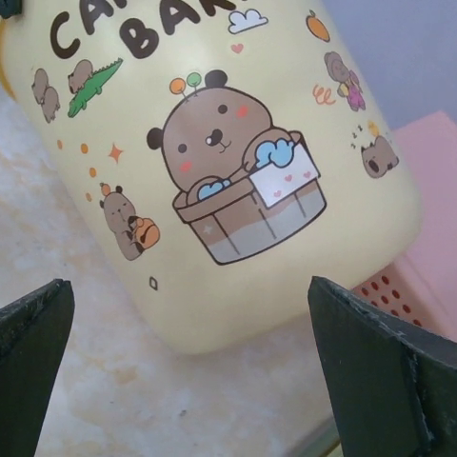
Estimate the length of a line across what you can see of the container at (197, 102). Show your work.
Physical size: about 17.9 cm
Edge pixels: (77, 203), (345, 49)
Size in pixels = sqrt((345 - 77)^2 + (203 - 49)^2) = 309 px
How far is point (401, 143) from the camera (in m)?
0.41
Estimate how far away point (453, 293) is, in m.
0.35
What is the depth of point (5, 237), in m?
0.37
